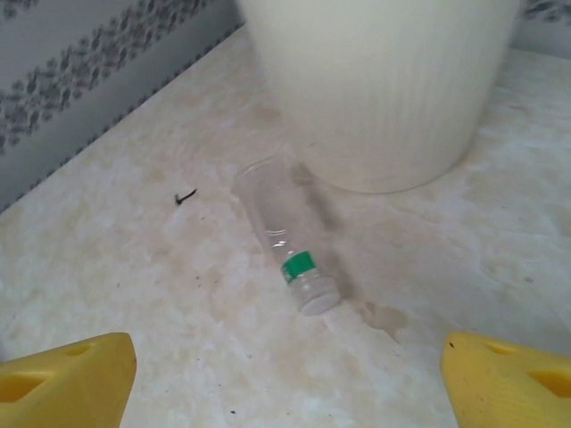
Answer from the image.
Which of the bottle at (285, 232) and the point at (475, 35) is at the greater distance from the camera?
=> bottle at (285, 232)
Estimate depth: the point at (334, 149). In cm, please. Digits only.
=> 34.6
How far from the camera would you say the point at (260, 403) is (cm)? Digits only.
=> 29.6
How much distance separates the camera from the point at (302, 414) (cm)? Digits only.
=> 28.6
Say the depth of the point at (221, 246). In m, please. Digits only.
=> 0.395
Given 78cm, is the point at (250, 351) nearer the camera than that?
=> Yep.
